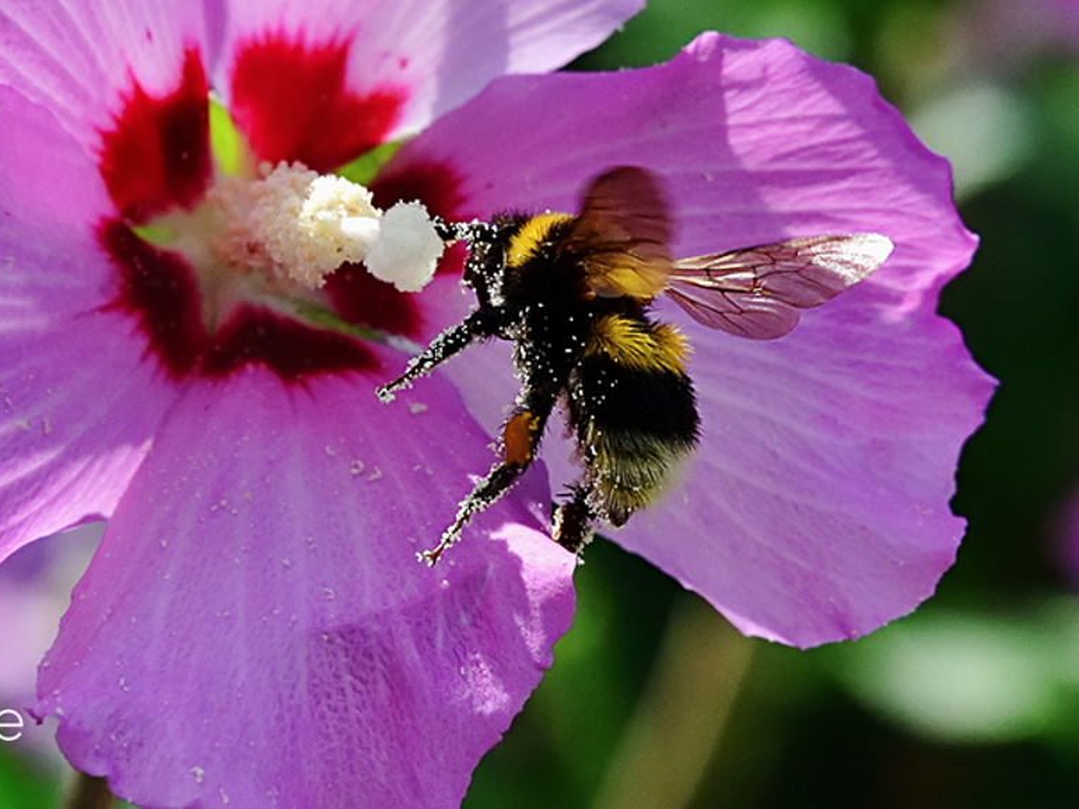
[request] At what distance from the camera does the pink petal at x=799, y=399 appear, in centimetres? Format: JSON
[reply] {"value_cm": 17.9}
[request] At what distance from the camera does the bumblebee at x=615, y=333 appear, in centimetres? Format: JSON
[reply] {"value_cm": 16.9}
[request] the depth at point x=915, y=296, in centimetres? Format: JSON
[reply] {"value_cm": 18.0}
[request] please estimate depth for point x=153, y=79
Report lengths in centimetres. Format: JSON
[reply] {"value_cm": 18.0}
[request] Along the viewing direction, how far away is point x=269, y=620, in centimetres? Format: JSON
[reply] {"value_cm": 16.8}
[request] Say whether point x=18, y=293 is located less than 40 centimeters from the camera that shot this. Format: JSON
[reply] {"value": true}
